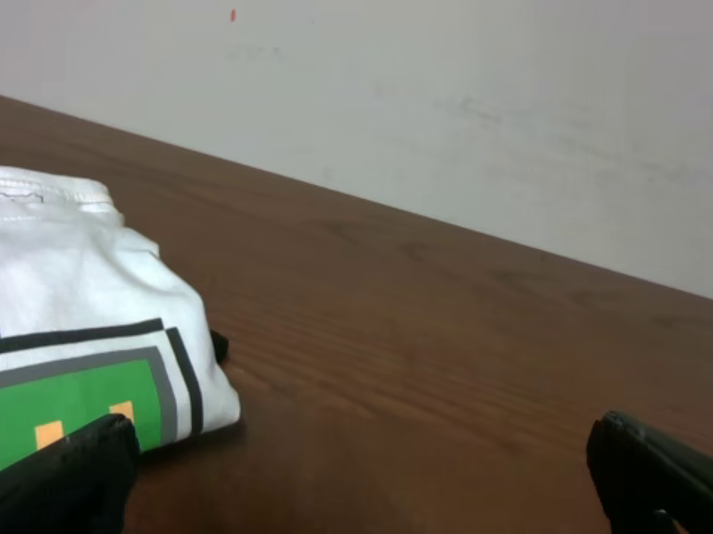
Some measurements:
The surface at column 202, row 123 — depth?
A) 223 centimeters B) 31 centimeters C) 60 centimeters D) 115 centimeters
C
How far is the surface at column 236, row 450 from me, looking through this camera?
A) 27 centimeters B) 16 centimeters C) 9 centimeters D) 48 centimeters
A
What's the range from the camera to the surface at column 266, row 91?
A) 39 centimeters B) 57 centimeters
B
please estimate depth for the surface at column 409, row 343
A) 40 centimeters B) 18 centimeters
A
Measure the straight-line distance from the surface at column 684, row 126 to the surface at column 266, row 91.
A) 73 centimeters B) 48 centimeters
B
